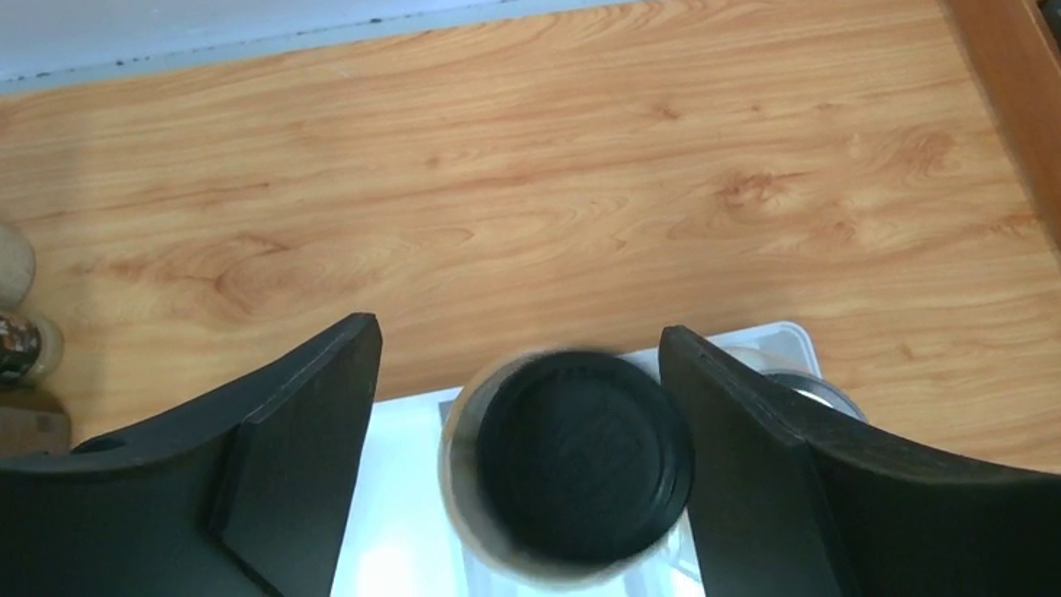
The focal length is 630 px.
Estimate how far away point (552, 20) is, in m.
0.417
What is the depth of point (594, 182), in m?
0.378
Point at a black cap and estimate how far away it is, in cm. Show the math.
Position in the image: (583, 444)
Edges: (476, 457), (693, 457)
Apparent size = 693 - 476 = 217 px
Real size: about 3.0 cm
Depth = focal length * real size / apparent size = 630 * 3.0 / 217 = 8.7 cm
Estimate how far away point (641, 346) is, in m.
0.346
